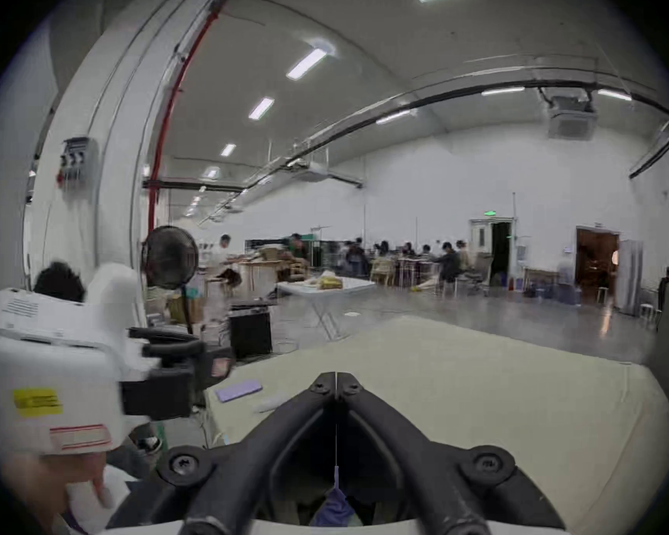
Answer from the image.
Query: Camera distance of the point at <488, 245>? No need to be exact.
Result: around 5.7 m
Query: Camera distance of the point at <486, 115>? No need to be exact.
Result: around 4.6 m
Query: Camera distance of the point at <435, 375>? No need to be exact.
Result: around 0.8 m
